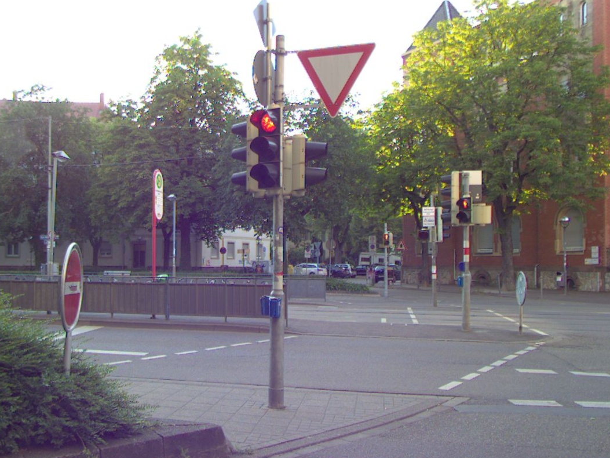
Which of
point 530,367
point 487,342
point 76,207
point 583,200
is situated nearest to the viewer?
point 530,367

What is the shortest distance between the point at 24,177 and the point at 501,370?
34145 millimetres

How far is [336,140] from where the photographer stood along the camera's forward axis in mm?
32000

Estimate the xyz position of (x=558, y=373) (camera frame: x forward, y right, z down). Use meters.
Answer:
(8.31, 3.37, 1.88)

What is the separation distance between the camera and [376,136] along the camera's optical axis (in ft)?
118

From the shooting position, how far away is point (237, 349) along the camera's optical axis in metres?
9.66

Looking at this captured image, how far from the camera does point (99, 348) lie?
366 inches

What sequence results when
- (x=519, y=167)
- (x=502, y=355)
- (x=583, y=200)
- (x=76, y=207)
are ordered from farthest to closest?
(x=76, y=207) > (x=519, y=167) > (x=583, y=200) > (x=502, y=355)

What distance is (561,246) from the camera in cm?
3528

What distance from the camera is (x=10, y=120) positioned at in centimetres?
3636

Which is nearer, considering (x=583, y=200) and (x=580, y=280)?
(x=583, y=200)

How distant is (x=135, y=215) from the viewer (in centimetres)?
3763

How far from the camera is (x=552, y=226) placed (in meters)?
35.5

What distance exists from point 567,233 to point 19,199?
1316 inches

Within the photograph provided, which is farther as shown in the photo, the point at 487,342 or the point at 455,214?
the point at 455,214

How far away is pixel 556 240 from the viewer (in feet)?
116

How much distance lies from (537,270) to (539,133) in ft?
35.7

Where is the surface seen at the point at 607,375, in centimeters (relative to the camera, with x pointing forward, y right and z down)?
(831, 397, 189)

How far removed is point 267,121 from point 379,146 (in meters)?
36.3

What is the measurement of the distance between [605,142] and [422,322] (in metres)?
20.7

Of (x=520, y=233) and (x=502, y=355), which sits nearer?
(x=502, y=355)

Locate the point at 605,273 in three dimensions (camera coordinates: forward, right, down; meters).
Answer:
(32.22, 15.19, 2.24)

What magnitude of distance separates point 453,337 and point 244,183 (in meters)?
6.80
